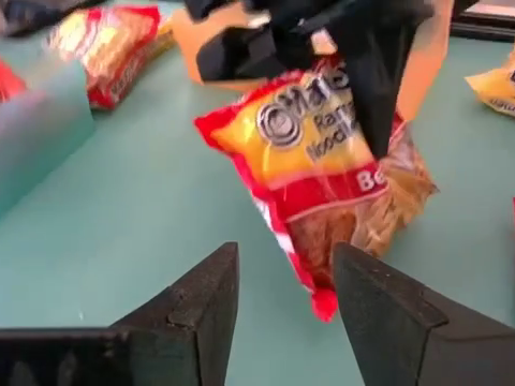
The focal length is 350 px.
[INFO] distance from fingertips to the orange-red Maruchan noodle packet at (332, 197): 2in.
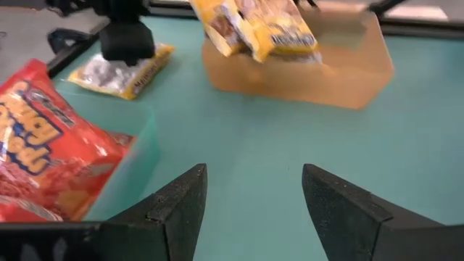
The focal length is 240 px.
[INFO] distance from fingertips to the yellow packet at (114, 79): 13in.
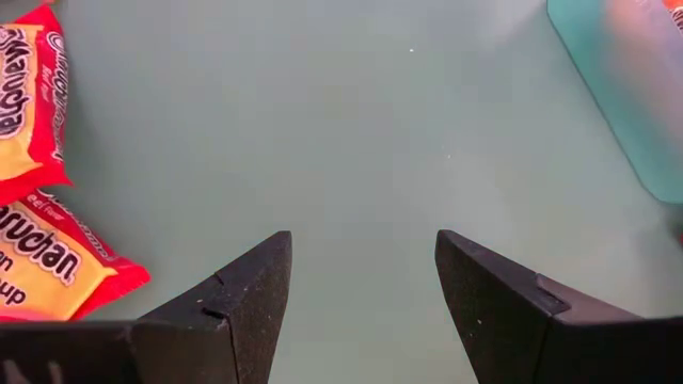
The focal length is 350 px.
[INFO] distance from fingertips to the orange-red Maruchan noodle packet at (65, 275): 6in.
